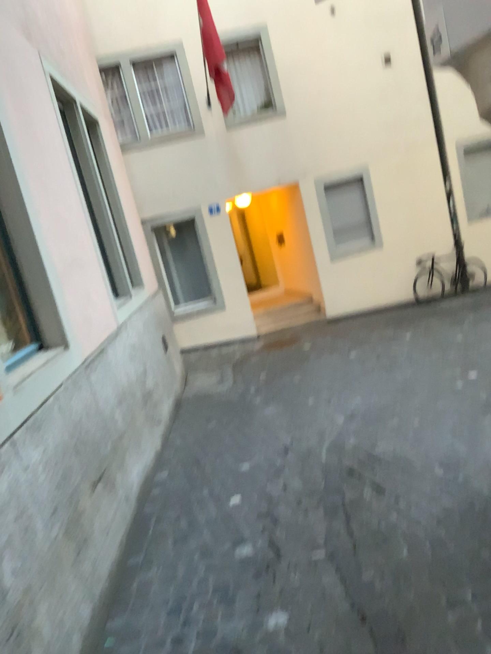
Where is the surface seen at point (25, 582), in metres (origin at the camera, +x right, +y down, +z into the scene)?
(-0.82, 0.99, 2.06)

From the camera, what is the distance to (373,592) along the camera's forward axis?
2475mm

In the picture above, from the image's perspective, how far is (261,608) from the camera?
2543 mm

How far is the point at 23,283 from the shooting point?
3182 mm

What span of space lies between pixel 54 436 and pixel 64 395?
0.33m

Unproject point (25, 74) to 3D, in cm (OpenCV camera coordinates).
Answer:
(-143, -161, 358)

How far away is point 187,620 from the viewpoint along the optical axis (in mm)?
2551

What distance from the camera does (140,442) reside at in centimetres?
457

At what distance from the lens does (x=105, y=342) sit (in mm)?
4137

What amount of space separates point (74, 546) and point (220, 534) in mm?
1083

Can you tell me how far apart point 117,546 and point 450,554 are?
1869 millimetres

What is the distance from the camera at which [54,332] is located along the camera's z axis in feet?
10.6

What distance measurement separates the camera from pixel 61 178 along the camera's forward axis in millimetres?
4152

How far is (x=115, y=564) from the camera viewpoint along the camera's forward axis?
3.12 metres

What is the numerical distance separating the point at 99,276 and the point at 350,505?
2.81 metres

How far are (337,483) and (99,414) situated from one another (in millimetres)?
1698

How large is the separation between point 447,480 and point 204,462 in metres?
2.13

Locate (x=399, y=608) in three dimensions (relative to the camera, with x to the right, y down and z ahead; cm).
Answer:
(66, 123, 233)
